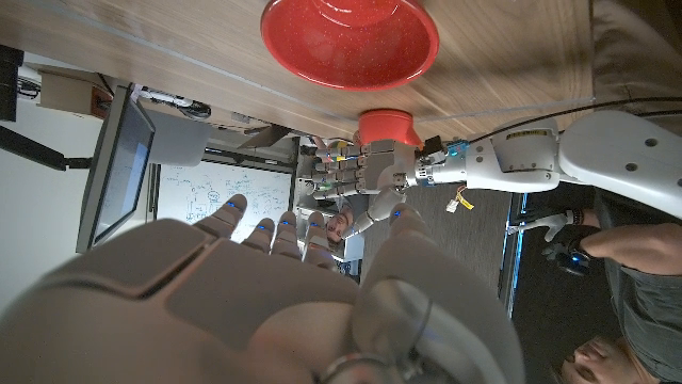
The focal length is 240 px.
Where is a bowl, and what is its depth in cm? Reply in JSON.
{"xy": [350, 40], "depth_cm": 27.2}
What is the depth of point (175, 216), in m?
1.89
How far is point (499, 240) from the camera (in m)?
1.61
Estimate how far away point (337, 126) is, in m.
0.74
